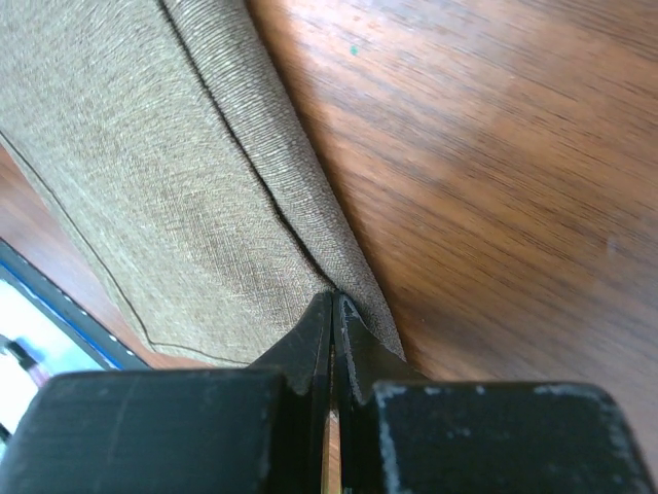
Pixel (x=516, y=101) has a depth from the camera of 8 cm.
Pixel (x=401, y=56) has a depth from the camera of 9 cm.
Pixel (x=536, y=100) has a depth from the camera of 8 cm.
Pixel (x=17, y=373) has a depth from the camera of 86 cm.
Pixel (x=527, y=67) has a depth from the camera of 8 cm.
Pixel (x=162, y=226) has a depth from the camera of 19 cm.
